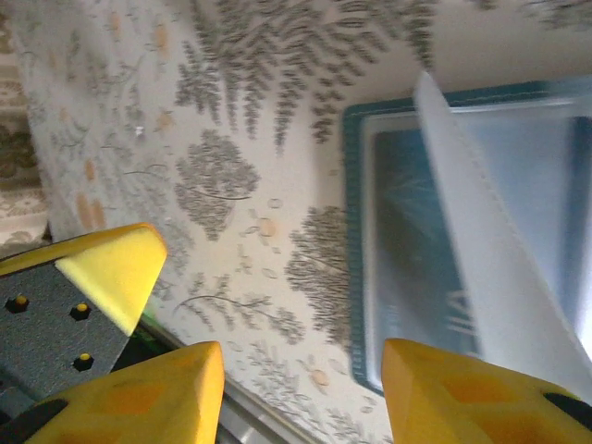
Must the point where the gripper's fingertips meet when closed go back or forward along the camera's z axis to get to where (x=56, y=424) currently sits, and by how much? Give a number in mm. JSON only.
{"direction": "back", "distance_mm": 35}

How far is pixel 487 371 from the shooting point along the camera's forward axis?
0.07 metres

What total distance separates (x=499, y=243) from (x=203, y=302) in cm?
17.6

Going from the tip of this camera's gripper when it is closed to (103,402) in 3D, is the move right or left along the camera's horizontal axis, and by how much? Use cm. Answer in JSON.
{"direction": "left", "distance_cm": 3.7}

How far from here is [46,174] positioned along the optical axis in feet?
1.34

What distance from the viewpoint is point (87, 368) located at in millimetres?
120

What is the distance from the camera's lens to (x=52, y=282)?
0.373 feet

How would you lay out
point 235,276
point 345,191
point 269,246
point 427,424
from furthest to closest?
point 235,276, point 269,246, point 345,191, point 427,424

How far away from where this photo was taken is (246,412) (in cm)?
21.3

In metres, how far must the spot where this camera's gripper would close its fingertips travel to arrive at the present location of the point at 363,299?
0.04

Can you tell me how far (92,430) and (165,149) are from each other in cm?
18.0

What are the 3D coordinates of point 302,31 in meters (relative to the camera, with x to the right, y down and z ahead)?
(0.002, -0.068, 0.129)

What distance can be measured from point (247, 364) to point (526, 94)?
18.1 centimetres

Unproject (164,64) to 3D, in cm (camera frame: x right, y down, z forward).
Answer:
(-7.3, -8.6, 19.5)

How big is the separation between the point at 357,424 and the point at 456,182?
11.3 cm

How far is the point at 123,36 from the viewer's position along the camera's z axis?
0.22 meters

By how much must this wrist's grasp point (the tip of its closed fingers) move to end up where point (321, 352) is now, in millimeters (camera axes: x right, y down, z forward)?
(9, 22, 64)

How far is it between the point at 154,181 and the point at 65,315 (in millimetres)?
130

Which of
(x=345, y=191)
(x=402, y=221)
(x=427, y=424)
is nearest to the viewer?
(x=427, y=424)

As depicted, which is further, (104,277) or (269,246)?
(269,246)

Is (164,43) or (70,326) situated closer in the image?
(70,326)

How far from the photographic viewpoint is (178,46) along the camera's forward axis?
18.2 cm

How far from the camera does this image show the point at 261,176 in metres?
0.16

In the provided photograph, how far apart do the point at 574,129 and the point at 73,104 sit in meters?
0.35

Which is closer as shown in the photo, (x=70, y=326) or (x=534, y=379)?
(x=534, y=379)

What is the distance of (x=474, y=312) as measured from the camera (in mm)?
98

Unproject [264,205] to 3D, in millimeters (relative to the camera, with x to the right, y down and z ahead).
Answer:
(-16, -7, 163)
